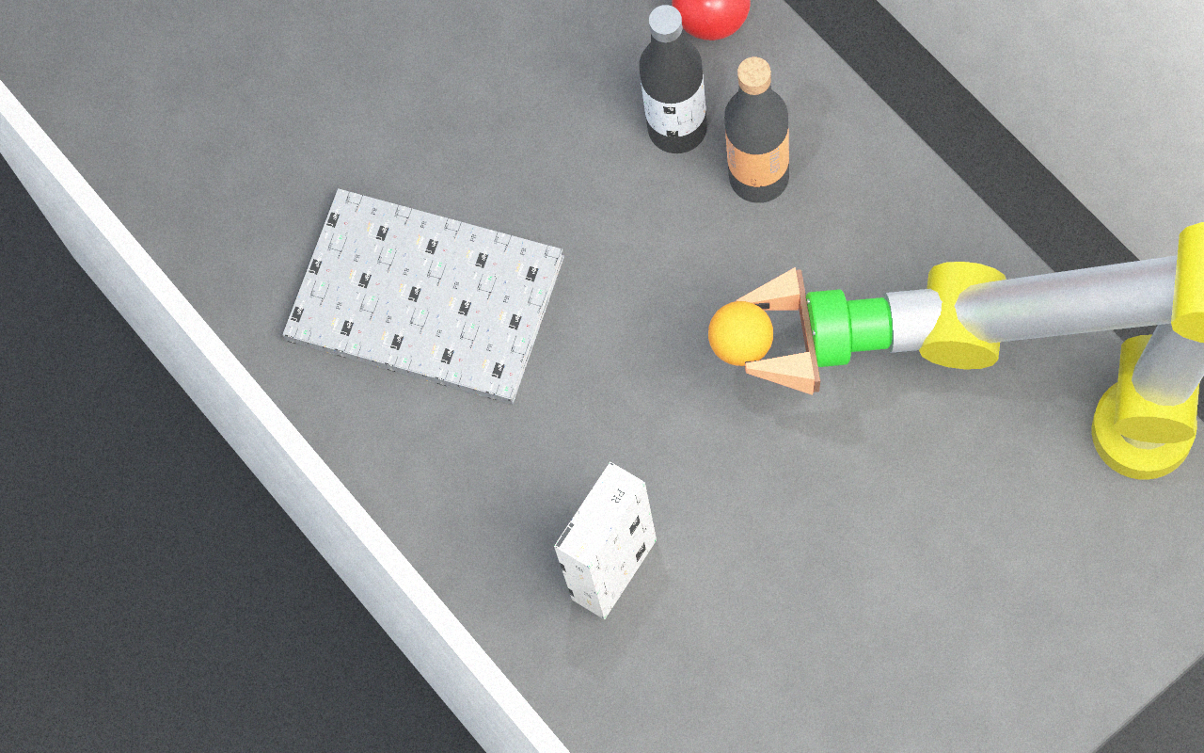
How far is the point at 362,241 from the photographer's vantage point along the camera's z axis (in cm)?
260.3

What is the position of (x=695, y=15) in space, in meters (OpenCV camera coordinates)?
(0.093, -0.358, 2.612)

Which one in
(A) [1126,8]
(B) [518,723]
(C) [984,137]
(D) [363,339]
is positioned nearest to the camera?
(B) [518,723]

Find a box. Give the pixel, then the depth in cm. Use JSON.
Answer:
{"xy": [607, 540], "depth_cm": 230.9}

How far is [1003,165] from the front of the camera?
3435 millimetres

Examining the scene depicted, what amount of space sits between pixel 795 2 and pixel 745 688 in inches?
53.45

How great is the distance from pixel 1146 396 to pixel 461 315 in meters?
0.67

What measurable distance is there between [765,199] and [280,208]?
19.10 inches

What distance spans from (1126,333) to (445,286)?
1121mm

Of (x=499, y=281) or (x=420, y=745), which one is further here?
(x=420, y=745)

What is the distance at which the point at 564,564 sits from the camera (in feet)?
7.71

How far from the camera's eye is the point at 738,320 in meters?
2.39

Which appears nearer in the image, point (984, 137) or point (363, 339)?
point (363, 339)

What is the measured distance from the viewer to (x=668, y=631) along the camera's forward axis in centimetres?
246.5

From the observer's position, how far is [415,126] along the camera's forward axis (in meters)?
2.66

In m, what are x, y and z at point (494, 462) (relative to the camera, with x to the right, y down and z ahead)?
(-0.104, 0.083, 2.534)

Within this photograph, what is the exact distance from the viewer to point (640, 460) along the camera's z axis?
252.3 cm

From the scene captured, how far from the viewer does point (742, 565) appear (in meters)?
2.48
